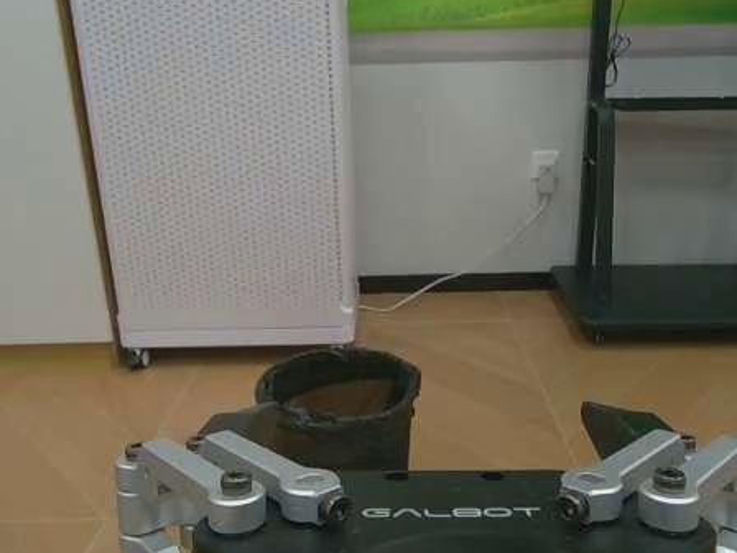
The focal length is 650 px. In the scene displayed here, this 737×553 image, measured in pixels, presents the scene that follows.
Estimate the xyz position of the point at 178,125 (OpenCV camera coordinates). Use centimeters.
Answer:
(-40.6, -32.3, 139.3)

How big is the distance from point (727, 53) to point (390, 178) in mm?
1021

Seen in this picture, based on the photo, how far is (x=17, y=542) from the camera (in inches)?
40.15

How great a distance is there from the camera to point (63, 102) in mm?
1374

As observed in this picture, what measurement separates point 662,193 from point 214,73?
1.335 metres

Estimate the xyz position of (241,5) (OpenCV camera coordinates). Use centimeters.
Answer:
(-25.8, -54.9, 130.8)

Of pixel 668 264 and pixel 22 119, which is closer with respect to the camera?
pixel 22 119

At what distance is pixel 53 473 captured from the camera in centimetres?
119.1

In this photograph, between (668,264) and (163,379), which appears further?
(668,264)

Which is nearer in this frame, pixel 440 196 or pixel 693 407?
pixel 693 407

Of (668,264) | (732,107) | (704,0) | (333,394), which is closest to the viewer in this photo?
(333,394)

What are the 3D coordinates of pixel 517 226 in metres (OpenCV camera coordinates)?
(0.454, -0.153, 1.949)

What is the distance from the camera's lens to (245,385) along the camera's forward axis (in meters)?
1.484

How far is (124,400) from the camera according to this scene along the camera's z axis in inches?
56.69

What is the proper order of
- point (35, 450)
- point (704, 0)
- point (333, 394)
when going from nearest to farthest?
1. point (333, 394)
2. point (35, 450)
3. point (704, 0)

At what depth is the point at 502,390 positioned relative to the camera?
1.423 meters

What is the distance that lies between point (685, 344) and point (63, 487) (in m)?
1.426

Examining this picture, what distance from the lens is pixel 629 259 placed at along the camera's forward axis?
197.0 centimetres

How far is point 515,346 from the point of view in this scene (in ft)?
5.373

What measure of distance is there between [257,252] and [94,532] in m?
0.662

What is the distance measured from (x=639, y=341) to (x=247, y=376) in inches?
38.69

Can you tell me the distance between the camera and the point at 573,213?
6.328 feet

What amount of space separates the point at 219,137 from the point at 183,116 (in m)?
0.086
